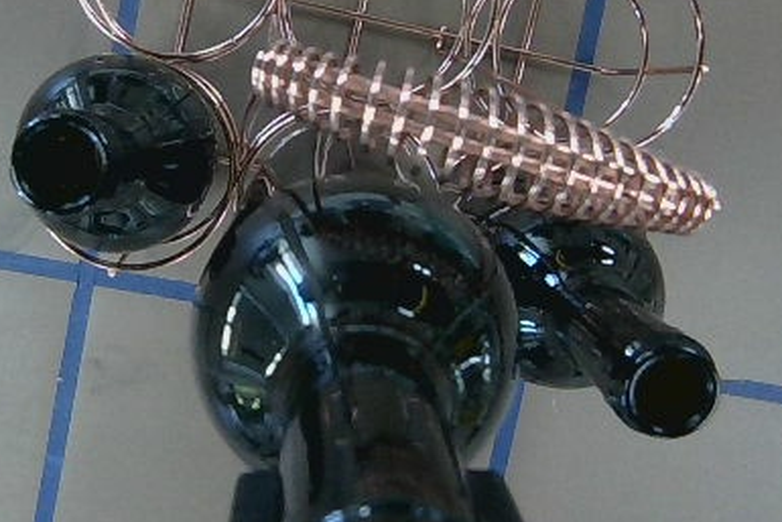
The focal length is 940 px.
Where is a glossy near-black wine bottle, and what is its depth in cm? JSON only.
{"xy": [114, 145], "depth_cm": 23.7}
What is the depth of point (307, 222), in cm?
20.2
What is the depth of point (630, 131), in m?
0.495
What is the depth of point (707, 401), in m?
0.248
